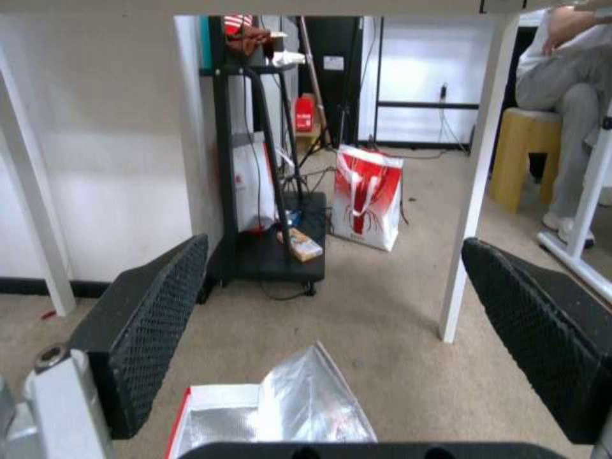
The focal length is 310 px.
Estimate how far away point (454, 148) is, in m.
2.818
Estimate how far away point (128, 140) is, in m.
0.883
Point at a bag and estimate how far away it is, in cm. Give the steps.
Position in the image: (368, 176)
Edges: (334, 195), (399, 200)
Span in pixels = √((399 − 334)² + (200 − 195)²) = 65 px
Actual span ≈ 27.9 cm
Distance = focal length × actual span ÷ span in pixels = 310 × 27.9 ÷ 65 = 133.1 cm
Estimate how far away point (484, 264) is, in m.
0.106
